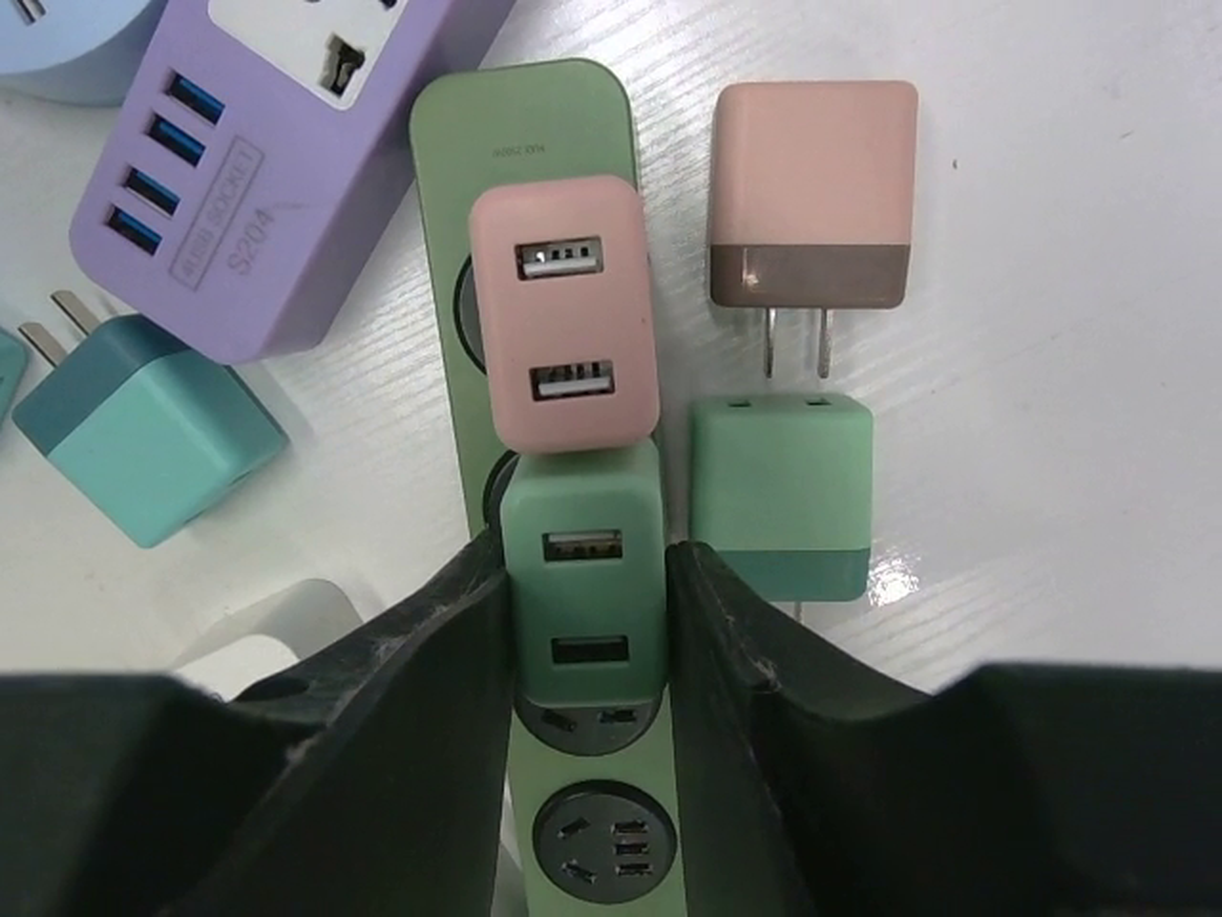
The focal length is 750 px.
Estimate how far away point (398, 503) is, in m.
0.203
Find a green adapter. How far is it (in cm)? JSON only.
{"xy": [783, 463], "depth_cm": 16.6}
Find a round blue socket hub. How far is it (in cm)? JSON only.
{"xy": [73, 52], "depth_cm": 15.2}
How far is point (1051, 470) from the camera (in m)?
0.187
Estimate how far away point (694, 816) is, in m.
0.108
